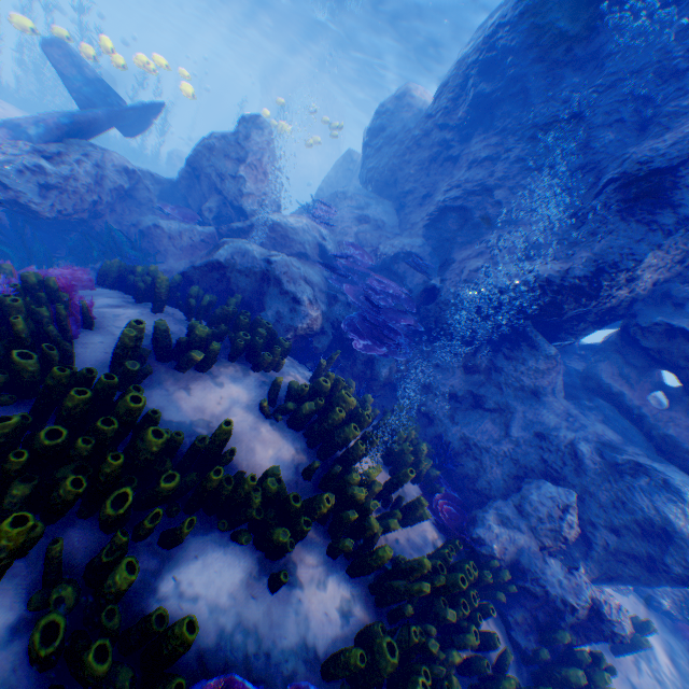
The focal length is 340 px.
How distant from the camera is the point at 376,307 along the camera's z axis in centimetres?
709

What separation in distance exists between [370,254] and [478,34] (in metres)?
5.95

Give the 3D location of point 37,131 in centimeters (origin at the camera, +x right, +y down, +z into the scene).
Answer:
(-779, -539, 873)

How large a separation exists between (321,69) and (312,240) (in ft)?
103

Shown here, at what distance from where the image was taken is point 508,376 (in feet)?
22.3

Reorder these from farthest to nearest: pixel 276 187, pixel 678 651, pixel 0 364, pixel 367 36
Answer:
pixel 367 36 → pixel 276 187 → pixel 678 651 → pixel 0 364

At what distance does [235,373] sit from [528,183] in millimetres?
7151

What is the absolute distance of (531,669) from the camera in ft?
14.8

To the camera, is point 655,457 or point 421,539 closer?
point 421,539

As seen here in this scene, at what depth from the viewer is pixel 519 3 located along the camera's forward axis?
7398 mm

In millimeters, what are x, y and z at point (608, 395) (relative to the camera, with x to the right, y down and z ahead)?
(5089, 985, 6633)

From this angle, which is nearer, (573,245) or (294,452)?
(294,452)

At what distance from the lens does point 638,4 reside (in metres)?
6.12

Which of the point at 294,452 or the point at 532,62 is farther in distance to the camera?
the point at 532,62

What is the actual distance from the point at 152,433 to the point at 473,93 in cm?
1043

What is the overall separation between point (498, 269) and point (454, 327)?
4.43 feet

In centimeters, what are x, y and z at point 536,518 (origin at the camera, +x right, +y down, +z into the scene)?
(282, 255, 505)

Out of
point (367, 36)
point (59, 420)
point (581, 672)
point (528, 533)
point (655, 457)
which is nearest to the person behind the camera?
point (59, 420)

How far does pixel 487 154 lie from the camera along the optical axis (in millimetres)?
8234

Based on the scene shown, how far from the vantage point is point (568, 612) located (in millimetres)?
4453

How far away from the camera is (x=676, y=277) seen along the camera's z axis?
235 inches

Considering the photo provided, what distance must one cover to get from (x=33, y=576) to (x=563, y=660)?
5.85 metres

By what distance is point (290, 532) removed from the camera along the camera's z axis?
298cm
